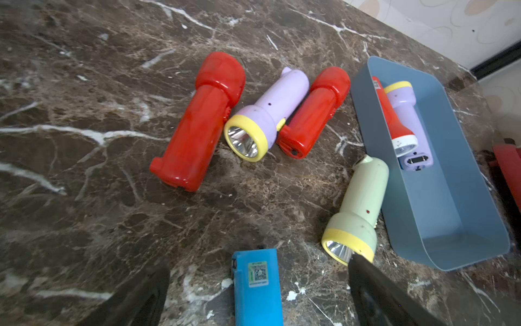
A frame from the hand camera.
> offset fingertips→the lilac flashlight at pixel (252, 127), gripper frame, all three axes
left 0.005 m; up 0.042 m; forward 0.090 m
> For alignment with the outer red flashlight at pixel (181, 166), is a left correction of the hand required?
yep
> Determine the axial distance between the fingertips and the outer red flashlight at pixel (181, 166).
approx. 0.062 m
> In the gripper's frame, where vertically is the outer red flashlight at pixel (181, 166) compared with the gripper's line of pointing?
up 0.022 m
